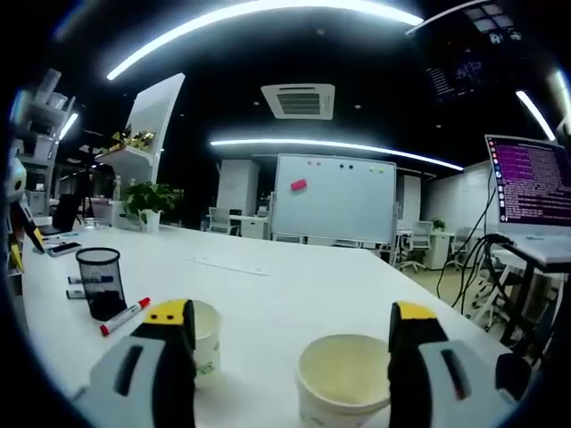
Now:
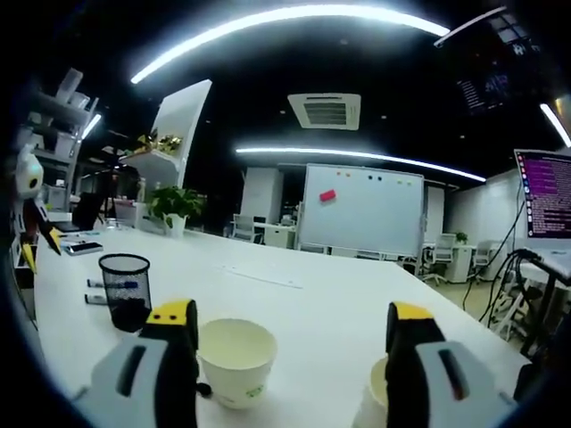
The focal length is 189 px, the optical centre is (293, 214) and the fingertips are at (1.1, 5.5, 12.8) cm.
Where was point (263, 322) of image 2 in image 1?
[233, 309]
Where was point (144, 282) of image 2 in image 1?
[116, 273]
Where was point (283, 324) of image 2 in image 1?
[255, 311]
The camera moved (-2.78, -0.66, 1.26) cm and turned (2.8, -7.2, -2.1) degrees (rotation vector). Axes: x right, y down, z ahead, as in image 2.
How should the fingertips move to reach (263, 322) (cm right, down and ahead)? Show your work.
Same point in image 1: (233, 309)
Lens distortion: too large to triangulate
Estimated depth ≈ 29.2 cm
Right of the camera ≈ -5.4 cm
Down from the camera ≈ 19.2 cm
Offset = (right, down, depth) - fingertips = (-5.4, 19.2, 29.2) - (1.1, 5.5, 12.8) = (-6.5, 13.7, 16.4) cm
Would the fingertips close on that exact spot? no
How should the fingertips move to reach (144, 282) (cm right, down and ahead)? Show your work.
Same point in image 1: (116, 273)
Lens distortion: too large to triangulate
Estimated depth ≈ 18.6 cm
Right of the camera ≈ -20.8 cm
Down from the camera ≈ 9.4 cm
Offset = (right, down, depth) - fingertips = (-20.8, 9.4, 18.6) - (1.1, 5.5, 12.8) = (-21.9, 3.9, 5.8) cm
Would the fingertips close on that exact spot? no
